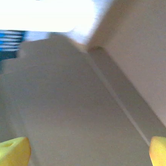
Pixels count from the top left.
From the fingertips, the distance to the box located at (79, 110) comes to 14.2cm.
